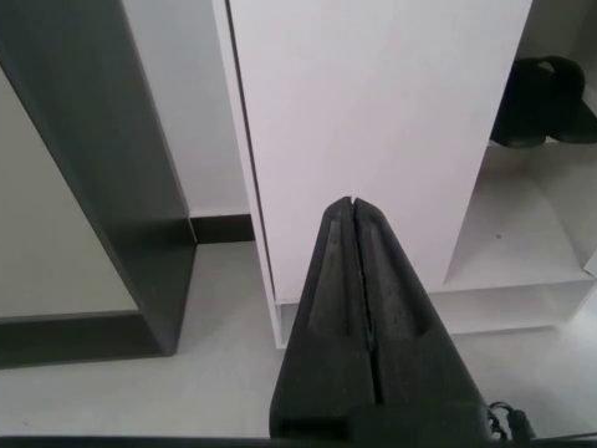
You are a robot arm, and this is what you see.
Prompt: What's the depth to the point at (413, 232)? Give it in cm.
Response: 54.1 cm or so.

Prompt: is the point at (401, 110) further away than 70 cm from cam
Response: No

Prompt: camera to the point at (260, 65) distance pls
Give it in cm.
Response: It's about 38.1 cm away.

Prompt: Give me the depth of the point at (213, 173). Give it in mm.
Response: The camera is 829 mm from the point at (213, 173).

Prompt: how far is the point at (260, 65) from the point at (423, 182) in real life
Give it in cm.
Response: 23.4 cm or so.

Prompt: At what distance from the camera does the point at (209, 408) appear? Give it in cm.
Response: Depth: 68.4 cm.

